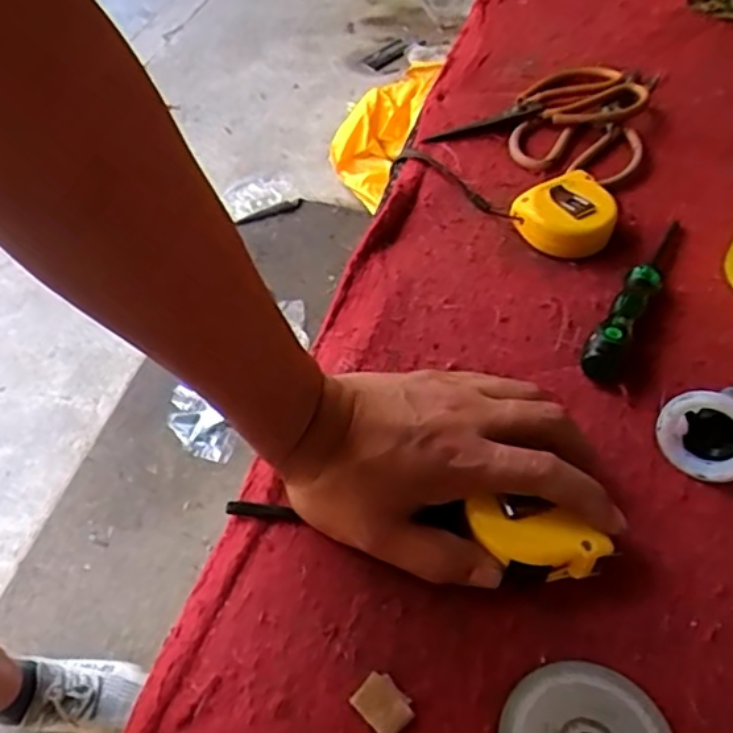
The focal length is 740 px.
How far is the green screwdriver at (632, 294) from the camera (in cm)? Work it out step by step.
Edge pixels: (674, 222), (603, 386)
True size parallel to the image plane ≈ 12.5 cm
Apparent size = √((674 - 603)² + (386 - 222)²) = 179 px
Depth = focal length · true size / apparent size = 740 · 12.5 / 179 = 51.7 cm
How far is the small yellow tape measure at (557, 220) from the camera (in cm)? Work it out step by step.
Edge pixels: (508, 214), (618, 214)
True size parallel to the image plane ≈ 8.3 cm
Apparent size = 618 - 508 = 110 px
Depth = focal length · true size / apparent size = 740 · 8.3 / 110 = 55.8 cm
